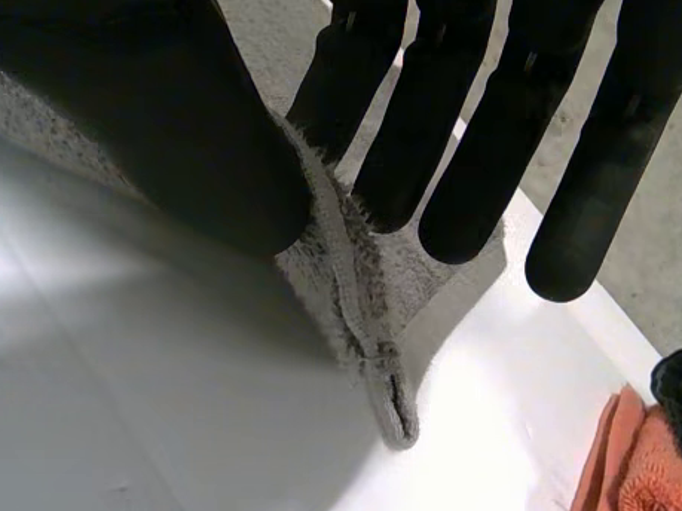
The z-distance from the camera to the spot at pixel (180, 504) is 13.6 cm.
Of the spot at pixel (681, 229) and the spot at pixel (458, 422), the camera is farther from the spot at pixel (681, 229).
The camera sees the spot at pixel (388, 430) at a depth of 19.8 cm.
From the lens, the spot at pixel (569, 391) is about 33.6 cm away.
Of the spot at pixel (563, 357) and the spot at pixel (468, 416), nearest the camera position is the spot at pixel (468, 416).
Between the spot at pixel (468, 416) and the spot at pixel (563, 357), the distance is 15.1 cm.
